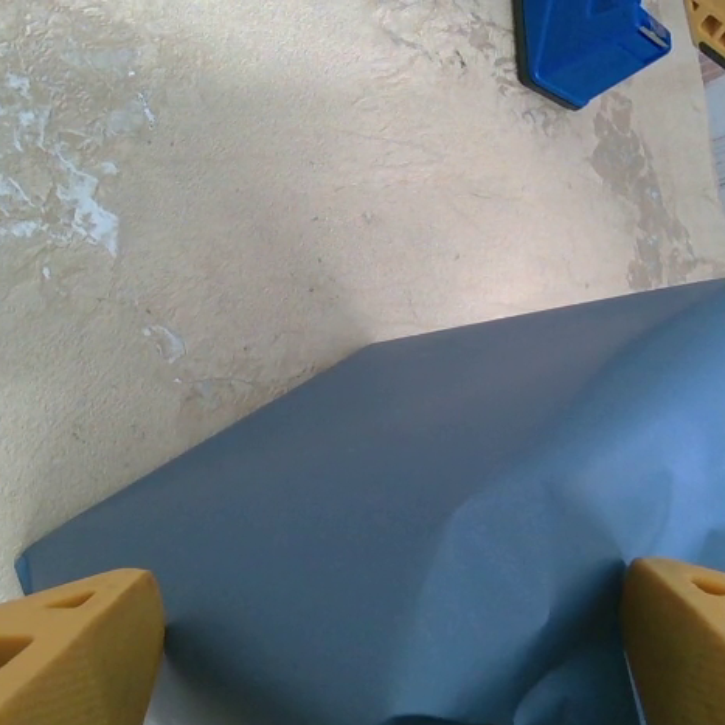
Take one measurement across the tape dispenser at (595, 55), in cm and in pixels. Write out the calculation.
Real size ≈ 8.2 cm
Edges: (516, 55), (666, 55)
Size in the image = 666 − 516 = 150 px
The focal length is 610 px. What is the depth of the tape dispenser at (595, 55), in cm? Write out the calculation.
Distance = focal length × real size / size in the image = 610 × 8.2 / 150 = 33.3 cm
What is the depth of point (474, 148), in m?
0.317
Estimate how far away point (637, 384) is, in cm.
11.0
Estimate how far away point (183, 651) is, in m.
0.090
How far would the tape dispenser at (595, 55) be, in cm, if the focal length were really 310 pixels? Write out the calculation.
Distance = focal length × real size / size in the image = 310 × 8.2 / 150 = 16.9 cm
